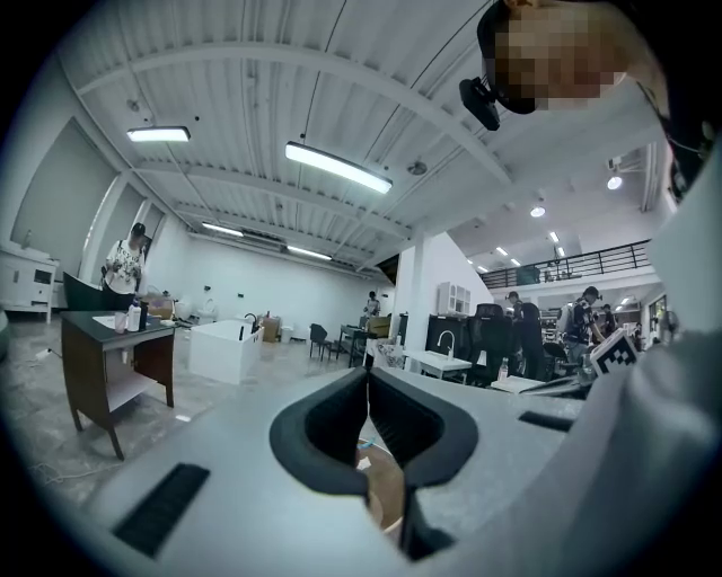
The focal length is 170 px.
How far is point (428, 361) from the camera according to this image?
1.605 meters

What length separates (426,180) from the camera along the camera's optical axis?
178.9cm

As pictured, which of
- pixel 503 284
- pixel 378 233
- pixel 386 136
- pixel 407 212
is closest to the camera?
pixel 386 136

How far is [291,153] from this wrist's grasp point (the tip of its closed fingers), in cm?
189.4

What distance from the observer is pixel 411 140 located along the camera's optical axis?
1.315 m

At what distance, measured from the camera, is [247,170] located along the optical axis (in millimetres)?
1877

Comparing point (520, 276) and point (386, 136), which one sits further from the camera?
point (520, 276)

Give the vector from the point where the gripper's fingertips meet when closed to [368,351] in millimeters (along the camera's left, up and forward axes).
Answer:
(-80, -905, 2304)

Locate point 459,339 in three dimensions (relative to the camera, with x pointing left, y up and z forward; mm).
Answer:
(-1189, -657, 1867)

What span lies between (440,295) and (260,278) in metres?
4.626

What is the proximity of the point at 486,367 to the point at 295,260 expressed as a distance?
4712 mm

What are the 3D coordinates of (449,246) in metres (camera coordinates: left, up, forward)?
(-2.214, 1.019, 3.994)

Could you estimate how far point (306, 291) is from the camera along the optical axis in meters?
4.673

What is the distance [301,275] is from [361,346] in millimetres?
2655

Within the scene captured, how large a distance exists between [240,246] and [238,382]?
3.722 m

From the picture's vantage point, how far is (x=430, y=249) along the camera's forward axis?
2.539 m

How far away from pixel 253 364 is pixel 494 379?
10.101 ft

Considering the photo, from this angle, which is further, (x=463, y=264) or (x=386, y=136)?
(x=463, y=264)

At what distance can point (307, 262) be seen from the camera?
179.55 inches

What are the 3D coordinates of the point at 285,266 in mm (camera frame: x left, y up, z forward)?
(2166, 561, 4577)

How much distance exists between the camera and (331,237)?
12.611ft

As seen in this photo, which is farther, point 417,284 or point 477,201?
point 417,284

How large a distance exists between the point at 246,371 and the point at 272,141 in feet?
9.253

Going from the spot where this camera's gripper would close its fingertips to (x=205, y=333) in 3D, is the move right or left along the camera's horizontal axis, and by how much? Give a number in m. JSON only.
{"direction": "left", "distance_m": 1.831}

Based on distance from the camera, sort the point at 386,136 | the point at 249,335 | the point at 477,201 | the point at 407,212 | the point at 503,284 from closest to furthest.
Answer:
1. the point at 386,136
2. the point at 477,201
3. the point at 249,335
4. the point at 407,212
5. the point at 503,284

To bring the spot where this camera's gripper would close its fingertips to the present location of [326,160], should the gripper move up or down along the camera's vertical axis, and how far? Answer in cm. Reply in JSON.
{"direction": "up", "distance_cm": 123.8}

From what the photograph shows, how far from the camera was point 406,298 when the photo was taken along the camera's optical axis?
328.9 cm
